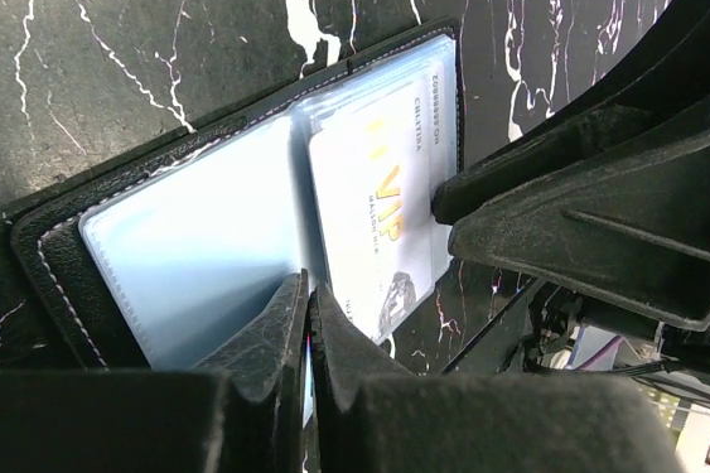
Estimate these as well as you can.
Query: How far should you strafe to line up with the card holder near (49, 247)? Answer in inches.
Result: 2 inches to the left.
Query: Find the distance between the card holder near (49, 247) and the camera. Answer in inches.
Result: 4 inches.
